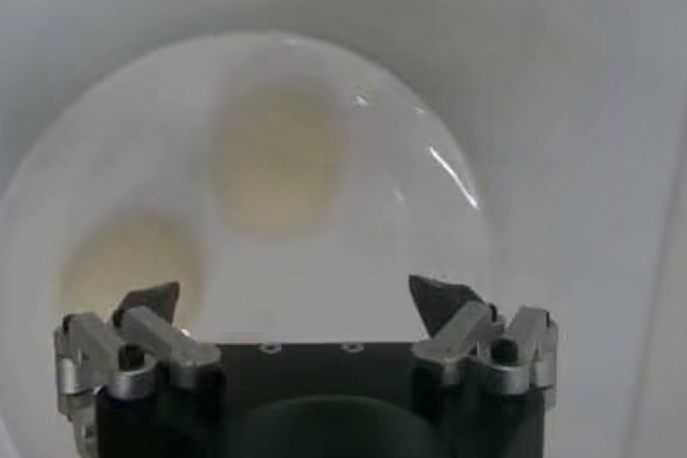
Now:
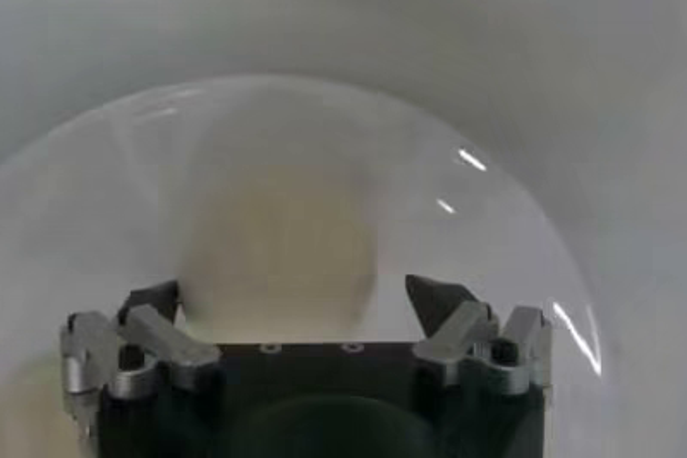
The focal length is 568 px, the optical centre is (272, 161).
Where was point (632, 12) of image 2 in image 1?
[521, 7]
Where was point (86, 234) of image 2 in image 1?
[149, 134]
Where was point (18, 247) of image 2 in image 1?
[104, 140]
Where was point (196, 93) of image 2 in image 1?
[226, 43]
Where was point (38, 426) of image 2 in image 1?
[112, 263]
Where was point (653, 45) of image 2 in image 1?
[534, 31]
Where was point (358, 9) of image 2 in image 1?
out of view
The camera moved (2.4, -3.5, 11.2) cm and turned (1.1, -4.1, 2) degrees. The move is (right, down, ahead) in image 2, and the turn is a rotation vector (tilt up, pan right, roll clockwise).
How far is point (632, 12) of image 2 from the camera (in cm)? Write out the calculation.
Match in image 1: (521, 7)
Lens distortion: small
Corrected for the turn = (521, 7) rotated by (-1.1, 4.1, -2) degrees = (564, 4)
Shift in x = 564 - 632 = -68 px
Pixels from centre = 564 - 272 = 292 px
Depth = (focal length · move right - pixels from centre · move ahead) / shift = (568 · 2.4 - 292 · 11.2) / (-68) = (1363.2 - 3270.4) / (-68) = -1907.2 / (-68) = 28.0 cm
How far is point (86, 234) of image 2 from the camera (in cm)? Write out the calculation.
Match in image 1: (149, 134)
Lens distortion: small
Corrected for the turn = (149, 134) rotated by (-1.1, 4.1, -2) degrees = (190, 149)
Shift in x = 190 - 86 = 104 px
Pixels from centre = 190 - 272 = -82 px
Depth = (focal length · move right - pixels from centre · move ahead) / shift = (568 · 2.4 - (-82) · 11.2) / 104 = (1363.2 - (-918.4)) / 104 = 2281.6 / 104 = 21.9 cm
